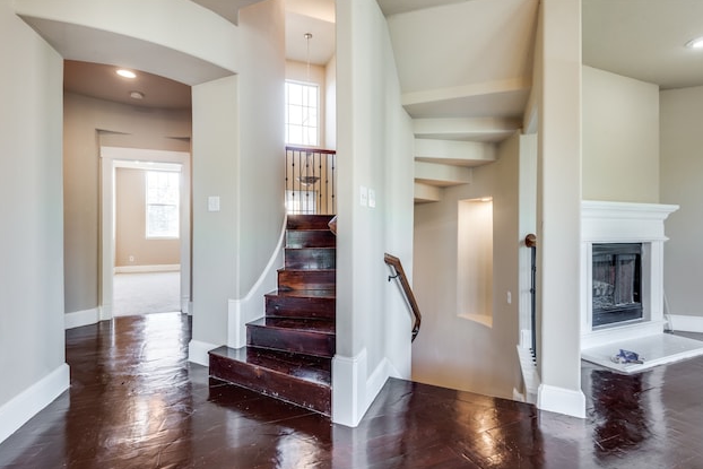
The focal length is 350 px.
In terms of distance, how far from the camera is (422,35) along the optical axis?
9.58 feet

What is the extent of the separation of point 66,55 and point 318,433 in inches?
121

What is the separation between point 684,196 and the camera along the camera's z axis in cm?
449

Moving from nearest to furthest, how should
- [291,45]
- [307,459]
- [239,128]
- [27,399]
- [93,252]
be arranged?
[307,459], [27,399], [239,128], [93,252], [291,45]

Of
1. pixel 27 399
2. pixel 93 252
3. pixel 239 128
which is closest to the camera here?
pixel 27 399

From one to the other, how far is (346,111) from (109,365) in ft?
9.47

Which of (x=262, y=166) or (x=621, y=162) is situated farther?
(x=621, y=162)

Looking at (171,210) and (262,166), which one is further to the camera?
(171,210)

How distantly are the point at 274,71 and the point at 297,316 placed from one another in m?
2.40

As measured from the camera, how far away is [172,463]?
172cm

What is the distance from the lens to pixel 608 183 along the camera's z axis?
13.2 feet

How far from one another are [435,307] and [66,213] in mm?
4805

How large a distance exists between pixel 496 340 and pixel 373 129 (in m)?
2.88

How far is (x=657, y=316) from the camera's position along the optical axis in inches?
164

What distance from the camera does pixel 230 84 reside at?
116 inches

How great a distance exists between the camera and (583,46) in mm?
3547

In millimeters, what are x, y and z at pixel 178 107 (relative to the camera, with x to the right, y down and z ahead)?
(-2340, -1706, 4758)

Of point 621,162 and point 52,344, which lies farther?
point 621,162

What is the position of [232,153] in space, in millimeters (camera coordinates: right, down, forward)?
(-990, -674, 2928)

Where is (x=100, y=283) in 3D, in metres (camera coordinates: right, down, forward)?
(-3.22, 0.62, 4.49)

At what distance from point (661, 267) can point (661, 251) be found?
0.61ft

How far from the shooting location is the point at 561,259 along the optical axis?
2.28 meters

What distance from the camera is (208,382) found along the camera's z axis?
2.68 meters
